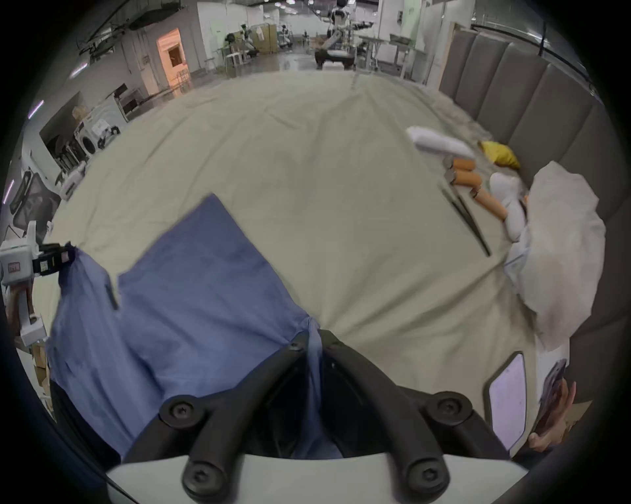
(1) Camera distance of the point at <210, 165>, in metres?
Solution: I'd say 0.225 m.
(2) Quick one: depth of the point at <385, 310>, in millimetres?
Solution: The camera is 146 mm from the point at <385, 310>.
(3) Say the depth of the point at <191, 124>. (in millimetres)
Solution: The point at <191, 124> sits about 305 mm away.
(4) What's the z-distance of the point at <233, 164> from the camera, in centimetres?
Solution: The camera is 22.2 cm from the point at <233, 164>.
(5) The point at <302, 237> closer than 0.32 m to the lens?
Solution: Yes
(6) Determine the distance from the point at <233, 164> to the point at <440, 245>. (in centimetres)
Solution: Somewhere around 27.6 cm.
